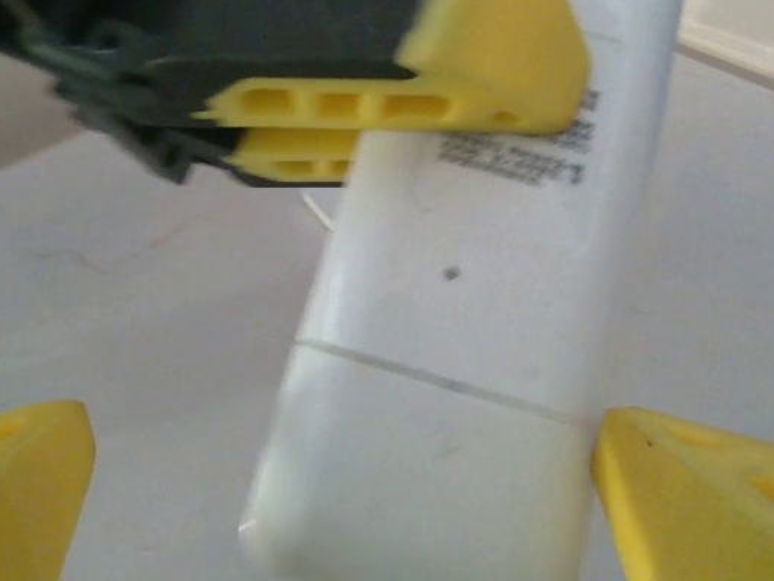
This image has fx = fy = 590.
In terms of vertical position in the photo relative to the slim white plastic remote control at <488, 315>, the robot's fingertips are further down.
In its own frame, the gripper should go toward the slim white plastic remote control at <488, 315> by 0.9 inches right and 0.7 inches up.
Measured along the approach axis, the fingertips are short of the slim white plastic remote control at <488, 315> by 0.3 inches.
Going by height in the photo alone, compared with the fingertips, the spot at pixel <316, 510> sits lower.
